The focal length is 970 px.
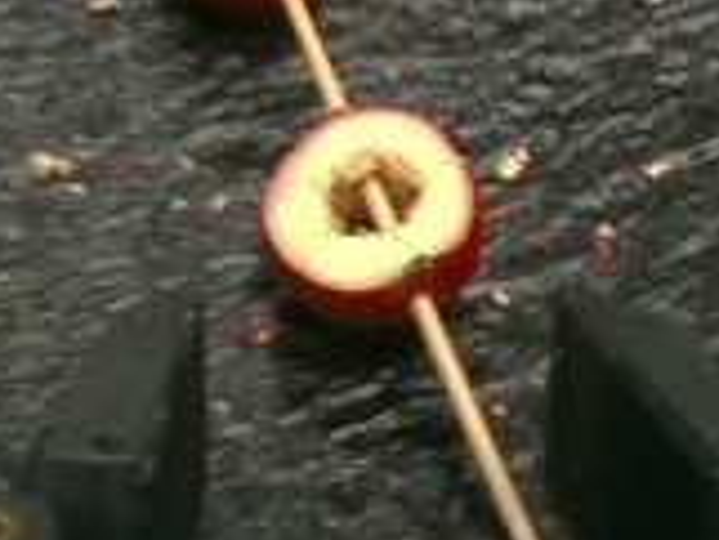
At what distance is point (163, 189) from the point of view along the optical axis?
147 millimetres

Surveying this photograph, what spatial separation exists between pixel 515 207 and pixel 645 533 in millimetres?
76

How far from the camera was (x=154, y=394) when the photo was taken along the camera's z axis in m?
0.079

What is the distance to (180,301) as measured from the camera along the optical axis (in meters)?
0.096

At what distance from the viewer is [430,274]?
4.98 inches

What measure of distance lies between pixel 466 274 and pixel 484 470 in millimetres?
27

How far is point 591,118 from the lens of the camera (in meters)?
0.161

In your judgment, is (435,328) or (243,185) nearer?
(435,328)

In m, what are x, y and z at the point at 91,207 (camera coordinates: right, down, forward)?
(-0.040, -0.009, 0.143)

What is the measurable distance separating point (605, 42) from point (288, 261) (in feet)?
0.246

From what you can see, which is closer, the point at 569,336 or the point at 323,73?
the point at 569,336

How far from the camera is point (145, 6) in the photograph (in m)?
0.162

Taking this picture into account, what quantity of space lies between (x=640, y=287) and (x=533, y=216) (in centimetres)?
1.9

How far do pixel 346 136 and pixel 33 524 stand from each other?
0.253 feet

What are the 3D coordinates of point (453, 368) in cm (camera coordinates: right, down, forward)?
(1.2, 1.2, 12.3)

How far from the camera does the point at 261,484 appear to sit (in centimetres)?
12.1

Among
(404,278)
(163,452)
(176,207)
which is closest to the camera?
(163,452)

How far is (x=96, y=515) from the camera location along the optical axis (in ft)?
0.227

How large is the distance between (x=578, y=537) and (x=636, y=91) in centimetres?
8.8

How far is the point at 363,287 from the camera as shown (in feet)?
0.409

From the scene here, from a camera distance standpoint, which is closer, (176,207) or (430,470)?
(430,470)

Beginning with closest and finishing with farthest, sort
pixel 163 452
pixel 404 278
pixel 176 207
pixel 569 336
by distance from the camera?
1. pixel 163 452
2. pixel 569 336
3. pixel 404 278
4. pixel 176 207

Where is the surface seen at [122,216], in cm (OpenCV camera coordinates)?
(-3.6, -0.8, 14.3)
